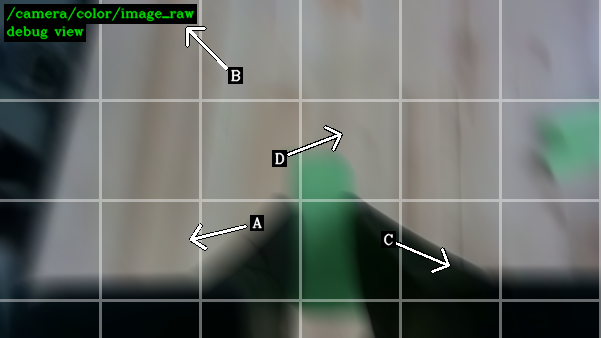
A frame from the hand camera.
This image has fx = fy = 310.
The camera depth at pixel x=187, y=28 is 31 cm.
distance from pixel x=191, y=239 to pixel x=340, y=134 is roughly 16 cm
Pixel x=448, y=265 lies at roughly 6 cm from the camera.
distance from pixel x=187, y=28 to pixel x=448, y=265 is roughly 32 cm
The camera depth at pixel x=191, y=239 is 26 cm.
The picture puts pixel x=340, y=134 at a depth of 27 cm.
